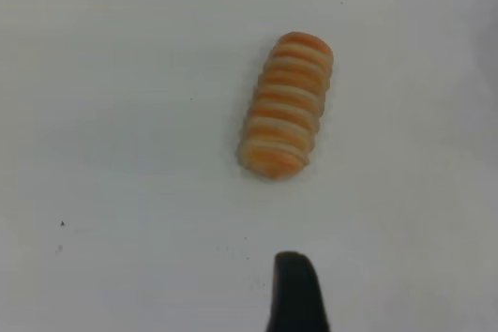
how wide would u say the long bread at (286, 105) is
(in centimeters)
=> 6.5 cm
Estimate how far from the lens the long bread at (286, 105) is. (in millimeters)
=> 499 mm
